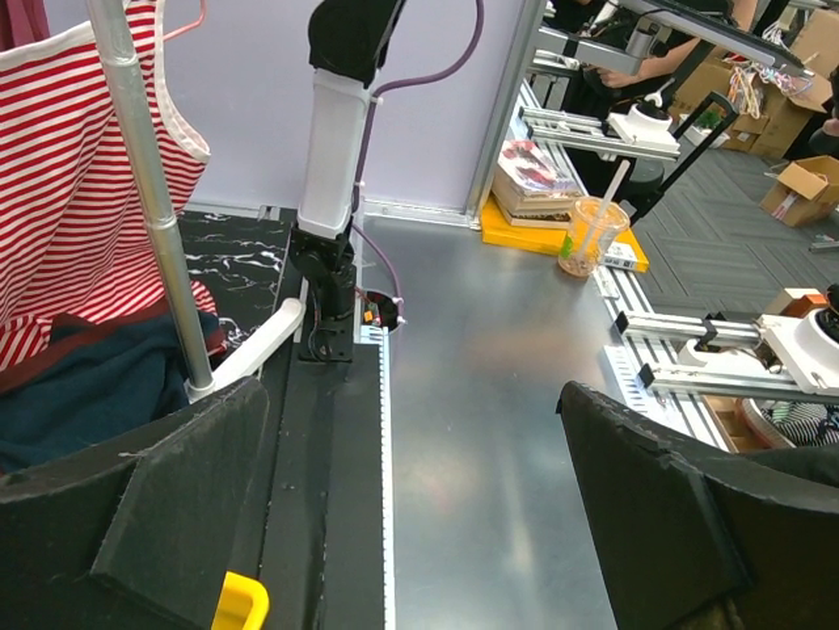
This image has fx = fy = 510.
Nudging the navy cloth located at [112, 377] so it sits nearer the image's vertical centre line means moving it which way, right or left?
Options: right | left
right

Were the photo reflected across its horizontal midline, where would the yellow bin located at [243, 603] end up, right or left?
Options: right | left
left

